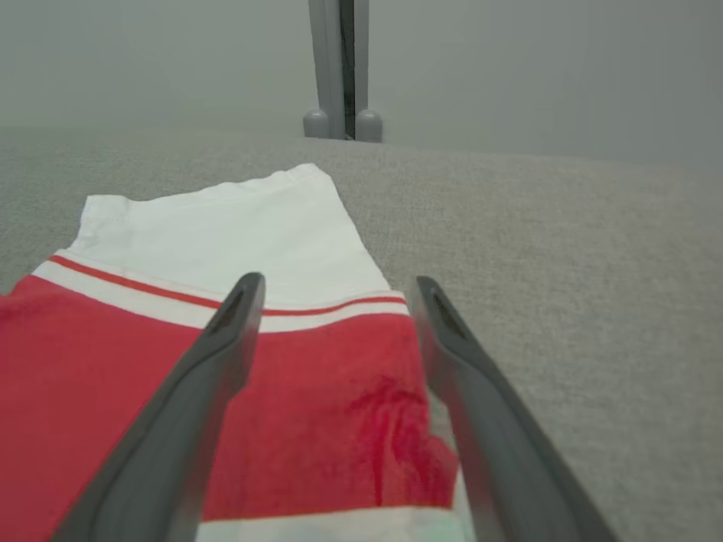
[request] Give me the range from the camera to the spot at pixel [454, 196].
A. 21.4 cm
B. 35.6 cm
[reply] A. 21.4 cm
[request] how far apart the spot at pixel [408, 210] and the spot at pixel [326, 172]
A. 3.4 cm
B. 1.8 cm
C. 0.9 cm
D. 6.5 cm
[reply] D. 6.5 cm
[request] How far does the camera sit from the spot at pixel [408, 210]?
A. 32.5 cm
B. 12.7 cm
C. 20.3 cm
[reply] C. 20.3 cm
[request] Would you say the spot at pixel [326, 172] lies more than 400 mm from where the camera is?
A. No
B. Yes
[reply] A. No
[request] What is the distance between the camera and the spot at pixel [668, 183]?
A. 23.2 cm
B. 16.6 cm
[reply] A. 23.2 cm
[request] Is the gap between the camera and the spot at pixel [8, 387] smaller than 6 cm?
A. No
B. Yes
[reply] A. No
